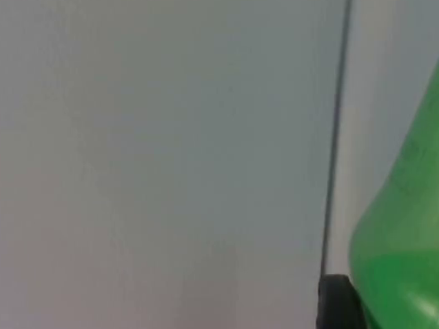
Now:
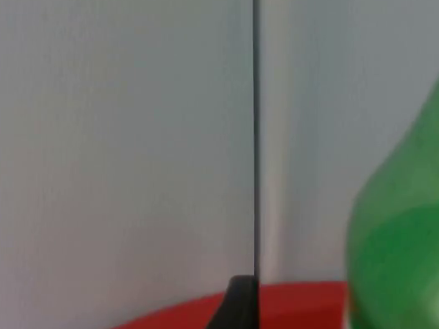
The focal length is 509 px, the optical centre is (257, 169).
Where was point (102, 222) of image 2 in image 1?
out of view
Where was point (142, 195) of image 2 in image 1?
out of view
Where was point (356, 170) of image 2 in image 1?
out of view
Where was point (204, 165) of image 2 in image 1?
out of view
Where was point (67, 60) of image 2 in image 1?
[170, 312]
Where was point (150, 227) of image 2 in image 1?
out of view
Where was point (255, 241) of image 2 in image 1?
out of view
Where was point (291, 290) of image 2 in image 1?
out of view
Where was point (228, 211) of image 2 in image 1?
out of view
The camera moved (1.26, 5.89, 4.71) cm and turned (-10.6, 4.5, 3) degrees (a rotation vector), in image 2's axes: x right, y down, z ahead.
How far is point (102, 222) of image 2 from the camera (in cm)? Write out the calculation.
Same point in image 1: out of view, so can't triangulate
Estimated depth ≈ 20.9 cm
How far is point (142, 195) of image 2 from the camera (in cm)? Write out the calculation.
Same point in image 1: out of view, so can't triangulate
Estimated depth ≈ 20.9 cm
